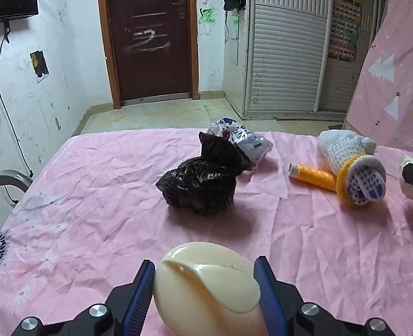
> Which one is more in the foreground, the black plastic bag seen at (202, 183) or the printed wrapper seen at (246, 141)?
The black plastic bag sits closer.
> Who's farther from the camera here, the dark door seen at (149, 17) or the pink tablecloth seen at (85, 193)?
The farther one is the dark door.
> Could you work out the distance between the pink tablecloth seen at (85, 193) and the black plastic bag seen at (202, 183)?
It's about 117 millimeters.
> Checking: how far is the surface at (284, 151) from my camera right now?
About 264 millimeters from the camera.
